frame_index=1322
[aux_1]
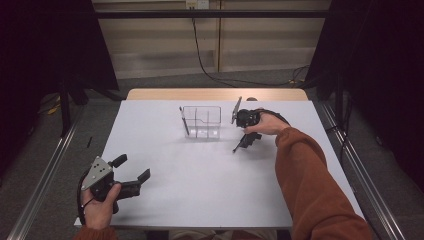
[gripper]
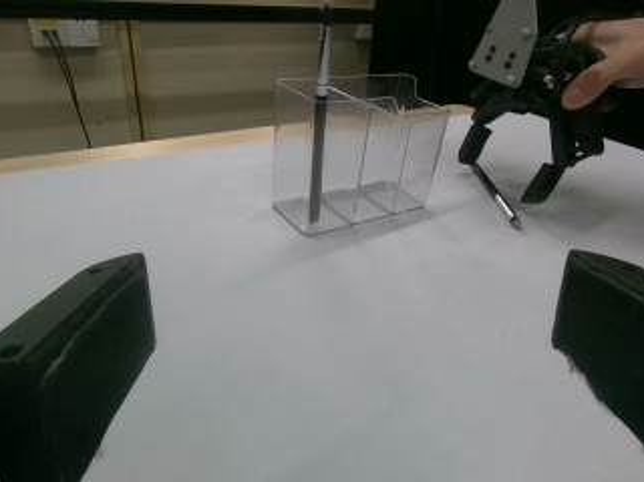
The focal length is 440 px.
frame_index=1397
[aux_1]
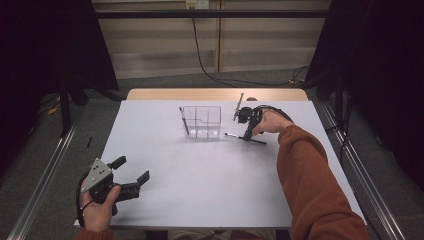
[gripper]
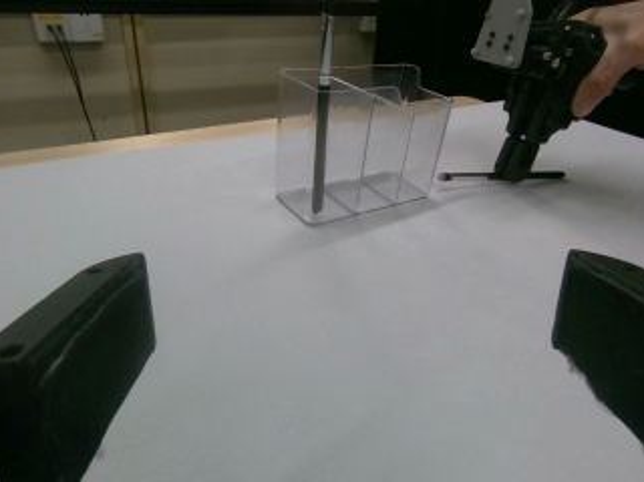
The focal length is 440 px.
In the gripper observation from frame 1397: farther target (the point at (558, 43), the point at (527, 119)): point at (527, 119)
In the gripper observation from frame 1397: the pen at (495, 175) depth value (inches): 16.6
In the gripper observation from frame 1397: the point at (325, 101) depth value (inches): 10.9
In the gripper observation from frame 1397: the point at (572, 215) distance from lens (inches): 15.0
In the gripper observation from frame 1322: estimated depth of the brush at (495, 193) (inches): 16.3
